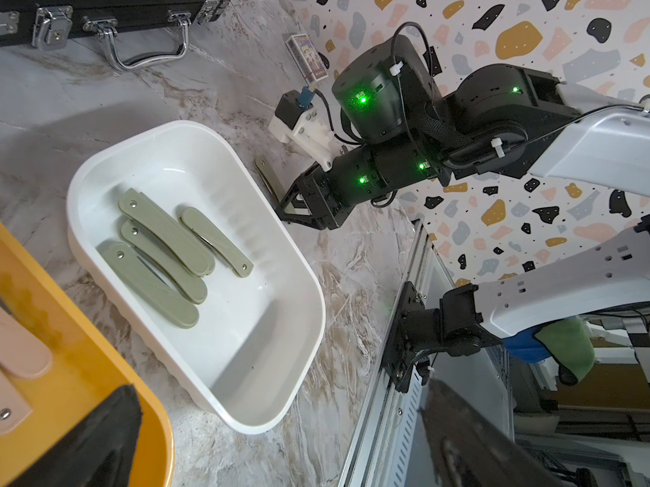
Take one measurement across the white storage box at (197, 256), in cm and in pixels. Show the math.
Physical size ≈ 24.3 cm
Opposite edges: (108, 148), (301, 383)
Apparent size = √((301 - 108)² + (383 - 148)²) = 304 px
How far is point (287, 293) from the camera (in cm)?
35.8
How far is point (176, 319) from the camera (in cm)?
27.2
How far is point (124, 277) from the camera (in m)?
0.255
